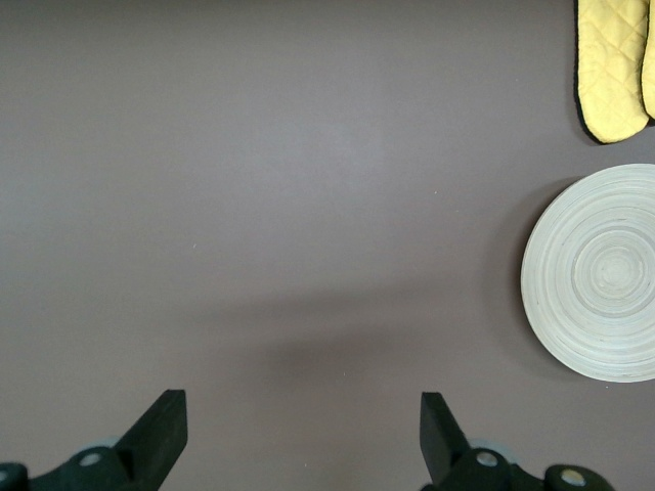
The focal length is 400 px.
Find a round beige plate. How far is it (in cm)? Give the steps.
Position in the image: (587, 273)
Endpoints: (587, 177), (587, 375)
Apparent size = 375 - 177 = 198 px
Actual size ~ 27.4 cm
Distance = focal length * actual size / apparent size = 400 * 27.4 / 198 = 55.4 cm
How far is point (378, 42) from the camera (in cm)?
53.1
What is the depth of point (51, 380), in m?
0.570
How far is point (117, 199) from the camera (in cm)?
54.8
